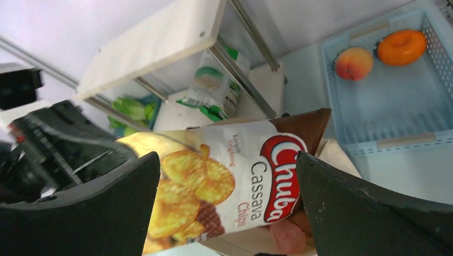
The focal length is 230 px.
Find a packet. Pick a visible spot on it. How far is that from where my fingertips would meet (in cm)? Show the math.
Where the fingertips would meet: pixel (227, 155), depth ≈ 14.9 cm
Packet: pixel (228, 186), depth ≈ 25.1 cm
Forward = object depth - fingertip depth = 25.1 - 14.9 = 10.2 cm
Right of the fingertips ≈ 0.1 cm
Down from the fingertips ≈ 4.6 cm
Distance = √(forward² + right² + down²) = √(10.2² + 0.1² + 4.6²) = 11.2 cm
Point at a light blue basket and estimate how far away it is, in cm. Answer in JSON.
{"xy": [392, 108], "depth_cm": 48.9}
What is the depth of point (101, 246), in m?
0.08
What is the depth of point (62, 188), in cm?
24.1
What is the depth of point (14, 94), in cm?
24.6
